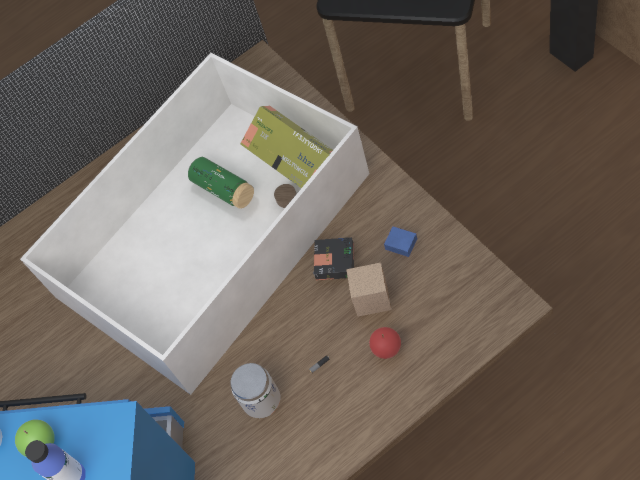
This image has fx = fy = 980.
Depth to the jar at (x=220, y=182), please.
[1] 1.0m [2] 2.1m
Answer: 2
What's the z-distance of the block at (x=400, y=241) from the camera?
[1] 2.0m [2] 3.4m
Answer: 1
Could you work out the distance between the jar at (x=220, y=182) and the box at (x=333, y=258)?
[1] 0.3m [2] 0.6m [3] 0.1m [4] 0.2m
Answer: 1
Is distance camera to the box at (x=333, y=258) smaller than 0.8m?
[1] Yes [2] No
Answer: 2
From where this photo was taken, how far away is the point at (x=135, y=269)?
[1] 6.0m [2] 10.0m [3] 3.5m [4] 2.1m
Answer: 4
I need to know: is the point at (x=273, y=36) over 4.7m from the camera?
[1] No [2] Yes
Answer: 1
